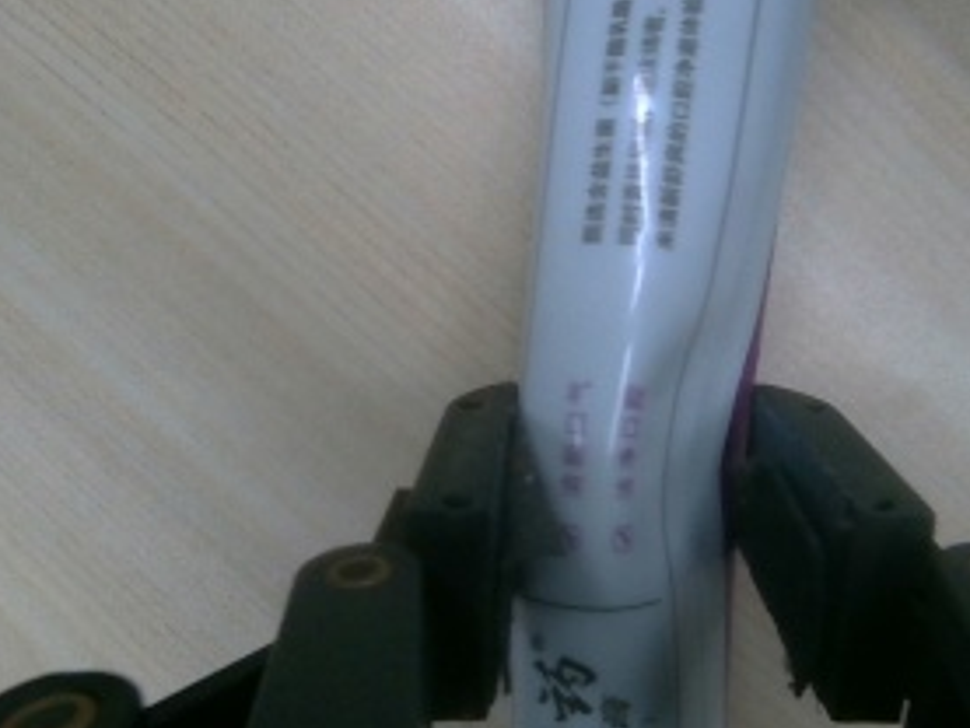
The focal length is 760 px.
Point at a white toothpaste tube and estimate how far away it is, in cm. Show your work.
Position in the image: (674, 43)
Edges: (522, 381), (732, 396)
Apparent size = sqrt((732 - 522)^2 + (396 - 381)^2) = 211 px
Actual size: about 2.3 cm
Depth = focal length * actual size / apparent size = 760 * 2.3 / 211 = 8.3 cm
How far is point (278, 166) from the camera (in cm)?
12.2
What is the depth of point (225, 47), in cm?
12.1
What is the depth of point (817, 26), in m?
0.120
